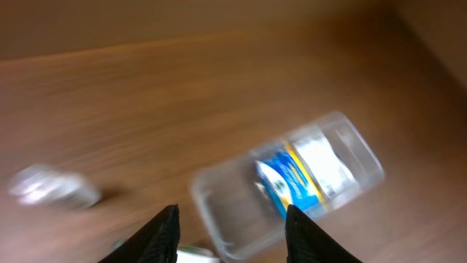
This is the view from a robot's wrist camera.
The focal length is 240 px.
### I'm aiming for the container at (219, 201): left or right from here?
To grasp the container at (219, 201), the jaws have to slide left.

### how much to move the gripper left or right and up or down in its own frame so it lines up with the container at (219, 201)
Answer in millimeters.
The in-plane displacement from the gripper axis to the container at (219, 201) amounts to 27 mm to the left and 225 mm down.

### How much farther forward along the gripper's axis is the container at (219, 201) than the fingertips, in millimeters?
The fingertips would come level with the container at (219, 201) after a forward move of 256 mm.

